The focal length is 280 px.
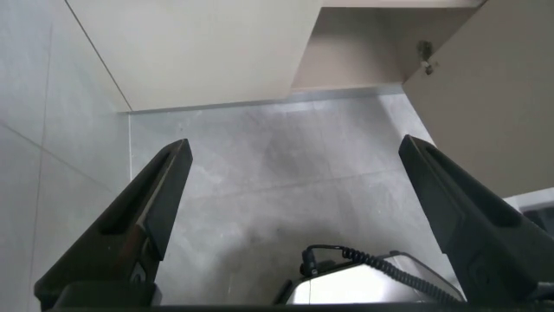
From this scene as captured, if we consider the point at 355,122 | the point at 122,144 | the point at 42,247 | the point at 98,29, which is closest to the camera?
the point at 42,247

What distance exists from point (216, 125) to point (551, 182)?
0.789m

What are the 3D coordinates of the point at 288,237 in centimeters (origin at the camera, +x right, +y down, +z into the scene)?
(3.3, 21.0, 77.2)

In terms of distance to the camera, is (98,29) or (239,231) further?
(239,231)

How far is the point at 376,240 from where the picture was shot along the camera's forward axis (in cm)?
82.0

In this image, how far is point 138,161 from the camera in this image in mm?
750

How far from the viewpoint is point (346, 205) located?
83.6cm

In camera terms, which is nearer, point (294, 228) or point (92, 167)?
point (92, 167)

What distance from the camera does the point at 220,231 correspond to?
0.742 metres

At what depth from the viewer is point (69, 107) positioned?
0.421 metres

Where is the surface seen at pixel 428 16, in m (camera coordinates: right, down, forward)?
(0.397, -0.375, 0.734)

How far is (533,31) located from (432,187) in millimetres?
655

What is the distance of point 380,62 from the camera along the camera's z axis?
86.2cm

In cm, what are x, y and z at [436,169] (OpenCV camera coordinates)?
(5.8, 0.3, 10.1)

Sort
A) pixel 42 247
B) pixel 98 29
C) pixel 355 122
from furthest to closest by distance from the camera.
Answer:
pixel 355 122 > pixel 98 29 > pixel 42 247

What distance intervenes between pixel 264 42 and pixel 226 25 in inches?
3.57

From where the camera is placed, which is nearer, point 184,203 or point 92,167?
point 92,167

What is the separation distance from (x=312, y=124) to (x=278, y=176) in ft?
0.679

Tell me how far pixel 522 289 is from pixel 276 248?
722 millimetres

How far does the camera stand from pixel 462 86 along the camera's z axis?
68.4 centimetres

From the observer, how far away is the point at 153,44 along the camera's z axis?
504 millimetres

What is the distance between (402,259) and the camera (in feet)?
1.808

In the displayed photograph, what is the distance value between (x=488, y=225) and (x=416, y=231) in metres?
0.883
